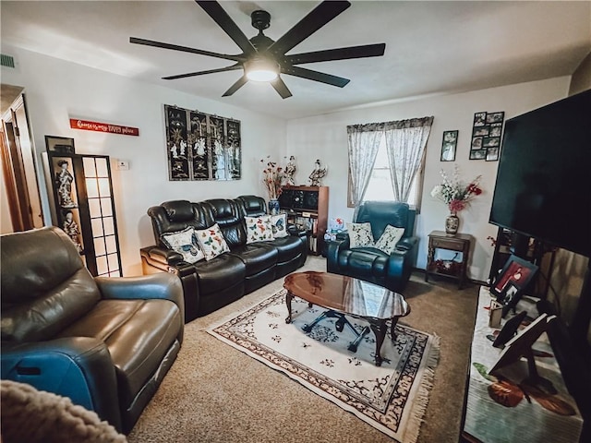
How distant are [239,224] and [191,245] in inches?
39.8

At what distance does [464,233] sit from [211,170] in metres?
3.73

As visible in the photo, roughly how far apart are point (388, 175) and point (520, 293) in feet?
8.89

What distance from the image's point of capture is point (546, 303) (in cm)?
186

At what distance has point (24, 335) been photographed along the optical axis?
143cm

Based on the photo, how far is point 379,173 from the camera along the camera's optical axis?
14.0 ft

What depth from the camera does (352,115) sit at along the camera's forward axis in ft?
14.4

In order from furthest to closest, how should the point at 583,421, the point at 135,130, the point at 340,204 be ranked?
the point at 340,204 → the point at 135,130 → the point at 583,421

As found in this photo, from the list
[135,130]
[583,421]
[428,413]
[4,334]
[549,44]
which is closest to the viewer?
[583,421]

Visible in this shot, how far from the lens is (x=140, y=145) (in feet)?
10.6

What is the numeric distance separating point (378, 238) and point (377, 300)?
1705 millimetres

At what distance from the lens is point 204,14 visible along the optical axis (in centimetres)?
181

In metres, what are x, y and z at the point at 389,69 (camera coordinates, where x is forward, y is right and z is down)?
(2.73, 0.97, -1.57)

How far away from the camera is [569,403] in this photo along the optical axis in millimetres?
1172

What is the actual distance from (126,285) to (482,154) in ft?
13.8

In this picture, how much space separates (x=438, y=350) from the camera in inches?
87.4

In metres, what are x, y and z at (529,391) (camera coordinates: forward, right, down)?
(1.24, 1.10, 0.80)

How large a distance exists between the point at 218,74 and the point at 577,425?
12.0 ft

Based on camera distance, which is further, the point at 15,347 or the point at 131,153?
the point at 131,153

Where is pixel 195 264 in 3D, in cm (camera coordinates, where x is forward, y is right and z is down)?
(283, -107, 46)

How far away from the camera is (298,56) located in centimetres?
182

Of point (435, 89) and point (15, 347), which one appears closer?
point (15, 347)

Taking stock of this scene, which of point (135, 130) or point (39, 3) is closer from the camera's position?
point (39, 3)
